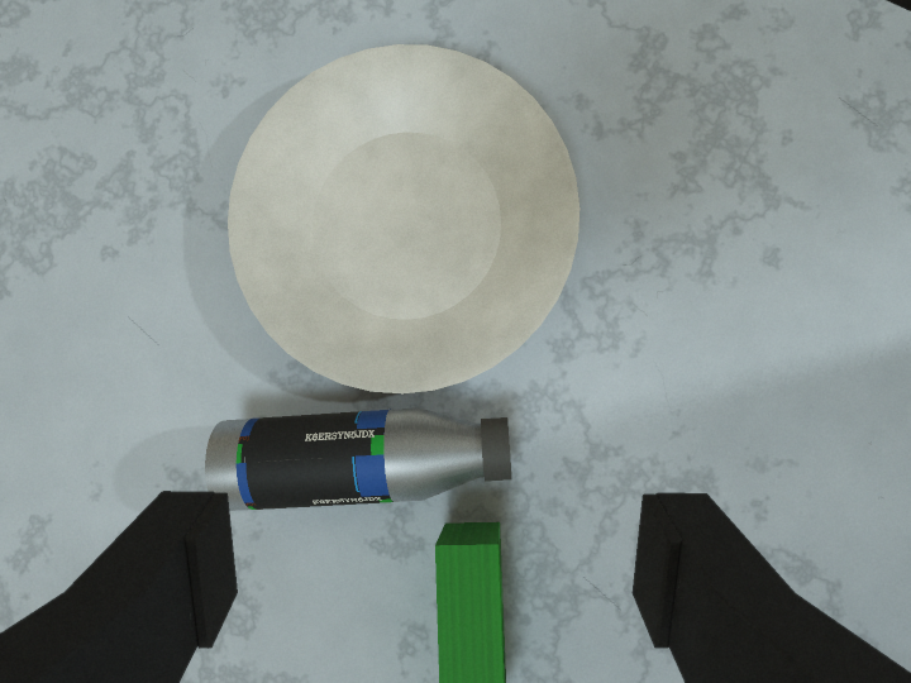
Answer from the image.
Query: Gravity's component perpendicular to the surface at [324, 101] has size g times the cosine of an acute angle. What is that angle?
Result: about 30°
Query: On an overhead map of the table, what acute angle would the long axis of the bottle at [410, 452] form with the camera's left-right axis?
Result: about 4°
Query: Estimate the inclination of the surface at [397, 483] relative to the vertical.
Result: about 58°
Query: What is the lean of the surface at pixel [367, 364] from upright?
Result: about 60°
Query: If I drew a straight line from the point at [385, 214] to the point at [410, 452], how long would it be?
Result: about 130 millimetres
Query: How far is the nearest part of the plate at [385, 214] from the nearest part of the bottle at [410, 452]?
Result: about 7 millimetres
